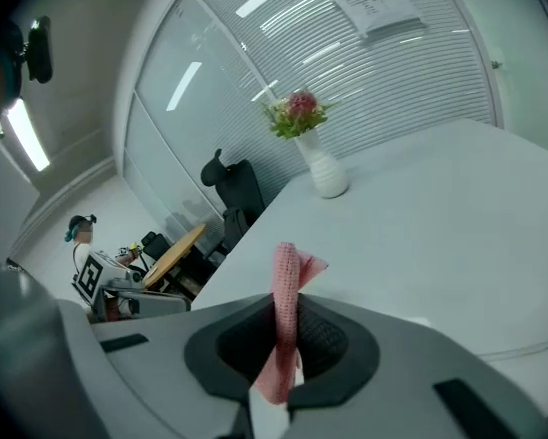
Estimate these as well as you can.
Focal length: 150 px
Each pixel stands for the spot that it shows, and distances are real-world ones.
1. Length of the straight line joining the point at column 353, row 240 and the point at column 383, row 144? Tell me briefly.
About 61.5 centimetres, straight-line.
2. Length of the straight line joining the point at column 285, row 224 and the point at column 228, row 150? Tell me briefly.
About 88.3 centimetres, straight-line.
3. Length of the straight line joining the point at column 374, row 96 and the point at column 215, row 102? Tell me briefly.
About 97.2 centimetres, straight-line.
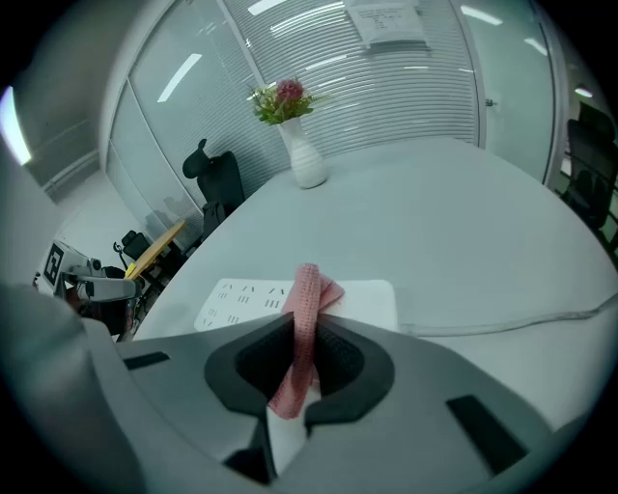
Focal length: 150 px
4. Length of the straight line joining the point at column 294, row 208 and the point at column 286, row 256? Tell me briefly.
About 16.4 centimetres, straight-line.
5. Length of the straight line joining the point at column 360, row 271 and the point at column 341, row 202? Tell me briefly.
About 18.5 centimetres, straight-line.
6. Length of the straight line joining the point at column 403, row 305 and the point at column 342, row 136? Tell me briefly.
About 82.8 centimetres, straight-line.
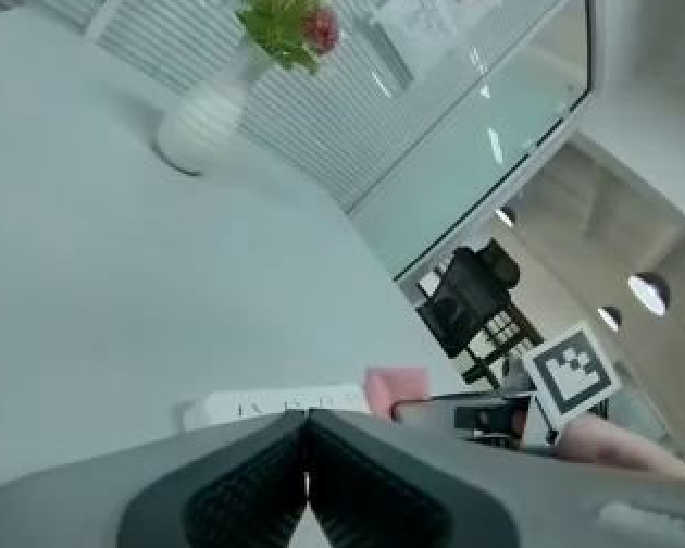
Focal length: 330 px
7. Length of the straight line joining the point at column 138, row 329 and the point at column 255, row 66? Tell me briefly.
About 36.2 centimetres, straight-line.
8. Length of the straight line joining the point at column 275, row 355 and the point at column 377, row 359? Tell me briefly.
About 20.6 centimetres, straight-line.
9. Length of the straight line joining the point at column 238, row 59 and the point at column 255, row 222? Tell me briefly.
About 24.1 centimetres, straight-line.
